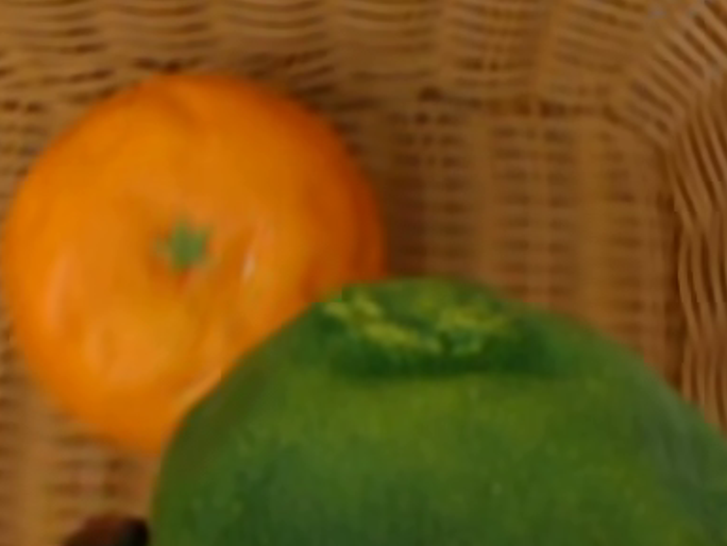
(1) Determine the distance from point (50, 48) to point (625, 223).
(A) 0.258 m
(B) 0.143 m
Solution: (B) 0.143 m
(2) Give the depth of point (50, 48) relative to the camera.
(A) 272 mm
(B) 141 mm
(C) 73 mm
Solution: (A) 272 mm
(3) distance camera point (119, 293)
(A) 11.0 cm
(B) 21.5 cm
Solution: (B) 21.5 cm
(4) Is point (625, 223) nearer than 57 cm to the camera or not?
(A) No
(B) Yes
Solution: (B) Yes
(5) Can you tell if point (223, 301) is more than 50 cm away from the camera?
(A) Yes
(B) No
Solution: (B) No
